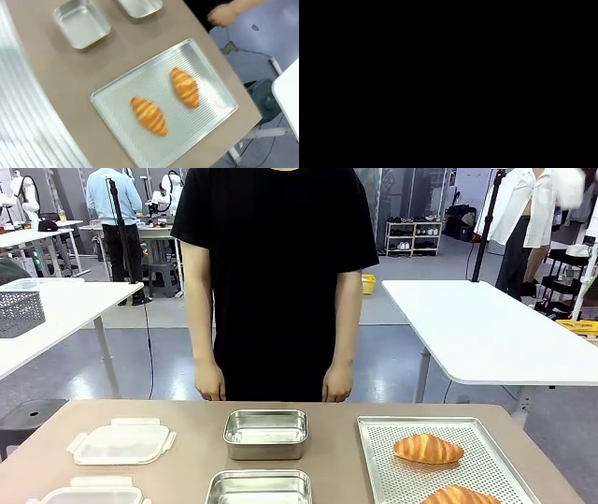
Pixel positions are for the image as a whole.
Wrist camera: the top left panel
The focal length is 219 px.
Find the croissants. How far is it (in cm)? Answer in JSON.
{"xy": [150, 116], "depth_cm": 61.6}
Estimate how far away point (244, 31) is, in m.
2.014
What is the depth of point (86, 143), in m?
0.595
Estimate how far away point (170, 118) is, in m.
0.682
